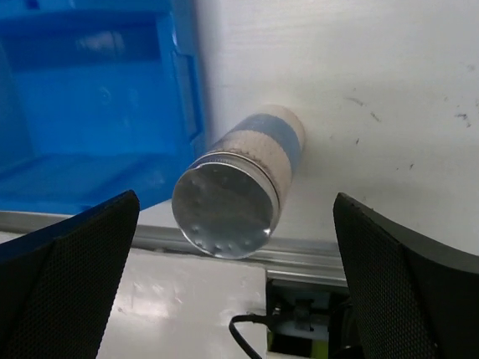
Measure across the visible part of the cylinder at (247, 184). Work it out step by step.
True size ≈ 5.5 cm
Edge pixels: (213, 145), (278, 219)
Size in pixels = sqrt((278 - 213)^2 + (219 - 145)^2) = 98 px
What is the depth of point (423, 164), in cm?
28.2
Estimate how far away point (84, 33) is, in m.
0.314
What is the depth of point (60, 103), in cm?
35.0
